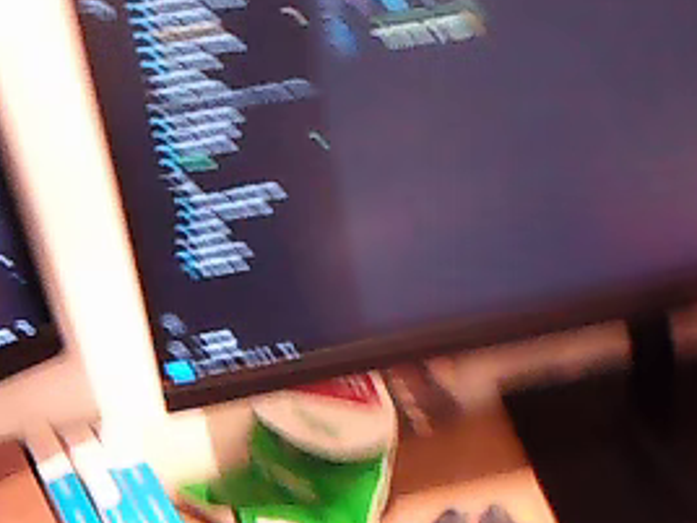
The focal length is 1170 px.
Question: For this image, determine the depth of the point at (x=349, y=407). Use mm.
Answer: Approximately 646 mm.

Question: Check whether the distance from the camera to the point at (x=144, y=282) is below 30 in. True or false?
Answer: True

